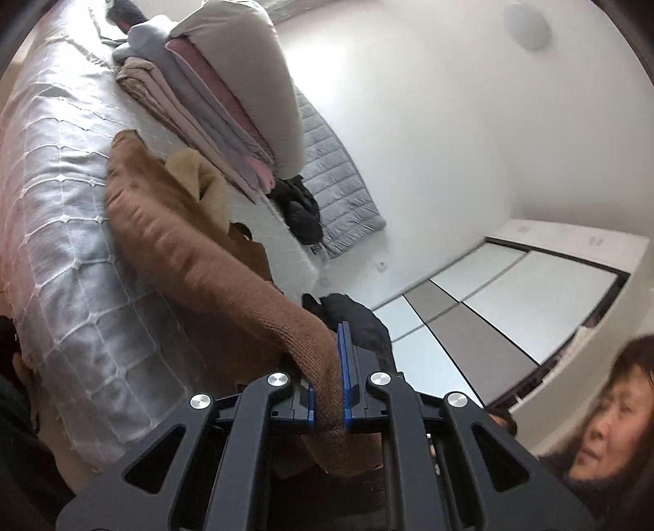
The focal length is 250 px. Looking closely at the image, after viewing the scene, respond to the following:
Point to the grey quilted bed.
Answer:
(61, 244)

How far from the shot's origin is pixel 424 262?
88.49 inches

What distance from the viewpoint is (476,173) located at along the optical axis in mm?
2012

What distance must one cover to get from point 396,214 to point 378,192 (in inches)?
10.12

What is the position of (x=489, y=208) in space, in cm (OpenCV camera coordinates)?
(163.5, -61.8, 205.2)

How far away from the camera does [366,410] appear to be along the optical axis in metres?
0.072

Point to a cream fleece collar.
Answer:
[200, 179]

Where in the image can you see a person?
[604,433]

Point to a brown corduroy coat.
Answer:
(204, 261)

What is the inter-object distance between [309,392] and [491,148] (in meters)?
2.817

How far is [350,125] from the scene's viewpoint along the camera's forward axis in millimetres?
2116

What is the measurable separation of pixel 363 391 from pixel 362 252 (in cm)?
226.8

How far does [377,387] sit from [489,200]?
8.676 feet

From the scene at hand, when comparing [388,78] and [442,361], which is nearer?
[442,361]

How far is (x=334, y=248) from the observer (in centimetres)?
231.5

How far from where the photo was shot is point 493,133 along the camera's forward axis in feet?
6.019

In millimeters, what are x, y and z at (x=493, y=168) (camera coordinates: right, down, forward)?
(1705, -1028, 1966)

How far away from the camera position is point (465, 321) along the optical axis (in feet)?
4.293

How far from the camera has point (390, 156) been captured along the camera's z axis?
2.120 metres

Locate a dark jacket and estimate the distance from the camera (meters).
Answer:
(300, 208), 1.670 meters

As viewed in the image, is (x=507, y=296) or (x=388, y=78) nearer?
(x=507, y=296)
